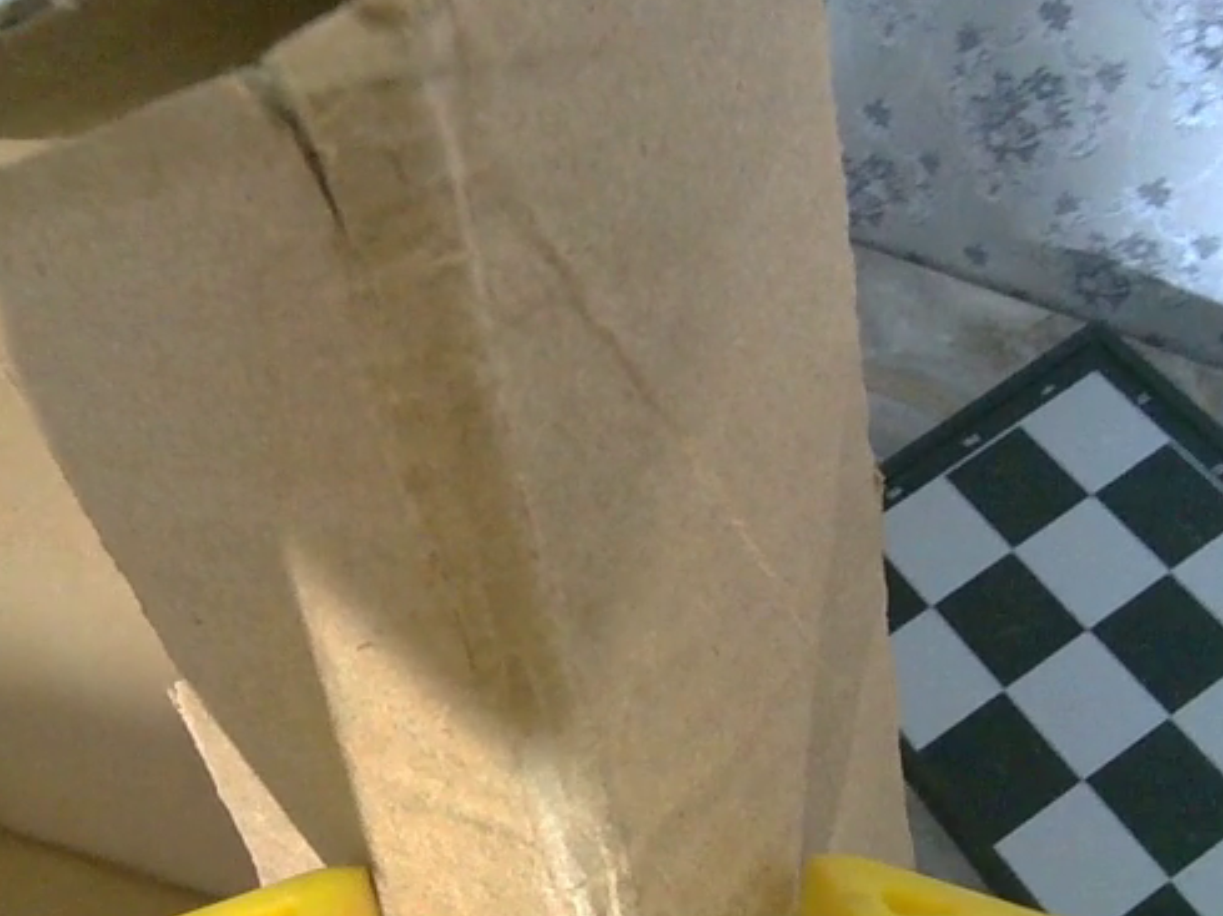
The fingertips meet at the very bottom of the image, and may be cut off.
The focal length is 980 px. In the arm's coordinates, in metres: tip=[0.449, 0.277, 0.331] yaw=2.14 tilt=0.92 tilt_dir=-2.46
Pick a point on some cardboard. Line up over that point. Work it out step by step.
Cardboard: at (403, 370)
Where the gripper would land: (590, 909)
Gap right in the picture ≈ -0.004 m
Gap up in the picture ≈ 0.026 m
Picture right, in the arm's axes = (cos(yaw), sin(yaw)) = (cos(2.14), sin(2.14)) = (-0.539, 0.842)
Picture up, in the arm's axes = (-sin(yaw), cos(yaw)) = (-0.842, -0.539)
Move = gap right * picture right + gap up * picture up = -0.004 * (-0.539, 0.842) + 0.026 * (-0.842, -0.539) = (-0.020, -0.017) m
New position = tip + move = (0.449, 0.277) + (-0.020, -0.017) = (0.429, 0.260) m
Length of the move = sqrt((-0.020)^2 + (-0.017)^2) = 0.026 m
Already lined up (within 0.02 m)? 0.026 >= 0.02, so no
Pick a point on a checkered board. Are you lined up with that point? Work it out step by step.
Checkered board: at (1134, 627)
Where the gripper would land: (590, 909)
Gap right in the picture ≈ 0.168 m
Gap up in the picture ≈ 0.119 m
Picture right, in the arm's axes = (cos(yaw), sin(yaw)) = (cos(2.14), sin(2.14)) = (-0.539, 0.842)
Picture up, in the arm's axes = (-sin(yaw), cos(yaw)) = (-0.842, -0.539)
Move = gap right * picture right + gap up * picture up = 0.168 * (-0.539, 0.842) + 0.119 * (-0.842, -0.539) = (-0.191, 0.077) m
New position = tip + move = (0.449, 0.277) + (-0.191, 0.077) = (0.258, 0.354) m
Length of the move = sqrt((-0.191)^2 + 0.077^2) = 0.206 m
Lined up (within 0.02 m)? 0.206 >= 0.02, so no
